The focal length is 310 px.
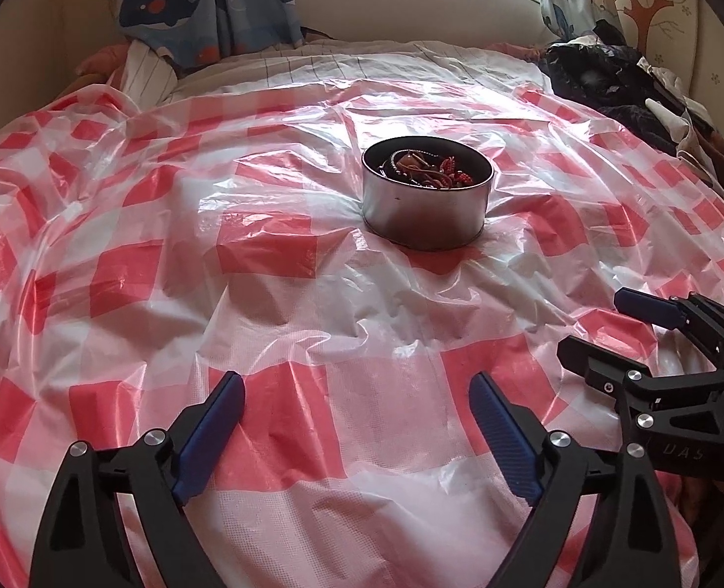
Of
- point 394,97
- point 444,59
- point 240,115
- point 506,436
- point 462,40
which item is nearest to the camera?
point 506,436

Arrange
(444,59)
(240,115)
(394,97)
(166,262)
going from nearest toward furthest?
(166,262)
(240,115)
(394,97)
(444,59)

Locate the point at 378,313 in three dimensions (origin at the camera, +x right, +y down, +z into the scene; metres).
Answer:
(0.008, 0.010, 0.156)

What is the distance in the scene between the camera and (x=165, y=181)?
21.3 cm

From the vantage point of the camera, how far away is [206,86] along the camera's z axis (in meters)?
0.520

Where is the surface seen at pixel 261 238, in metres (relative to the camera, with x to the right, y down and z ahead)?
(-0.057, -0.032, 0.165)

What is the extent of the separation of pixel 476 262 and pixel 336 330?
97 mm

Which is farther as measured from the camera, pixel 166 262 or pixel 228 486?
pixel 166 262

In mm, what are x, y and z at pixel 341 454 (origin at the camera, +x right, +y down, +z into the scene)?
(-8, 63, 108)

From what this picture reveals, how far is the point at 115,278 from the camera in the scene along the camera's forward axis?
0.499 feet

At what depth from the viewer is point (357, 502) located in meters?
0.092

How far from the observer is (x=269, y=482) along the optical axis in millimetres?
95

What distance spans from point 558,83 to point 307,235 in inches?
34.41

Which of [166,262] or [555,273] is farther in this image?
[555,273]

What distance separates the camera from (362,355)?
5.48 inches

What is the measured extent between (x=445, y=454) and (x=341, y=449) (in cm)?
4.3

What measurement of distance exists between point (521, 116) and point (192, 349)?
0.519 meters

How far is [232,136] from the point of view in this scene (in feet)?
0.918

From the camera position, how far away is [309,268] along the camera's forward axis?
0.168 metres

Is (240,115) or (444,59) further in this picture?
(444,59)

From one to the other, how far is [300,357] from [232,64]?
80.1cm

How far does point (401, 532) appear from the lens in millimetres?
84

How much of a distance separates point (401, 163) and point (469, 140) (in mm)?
160
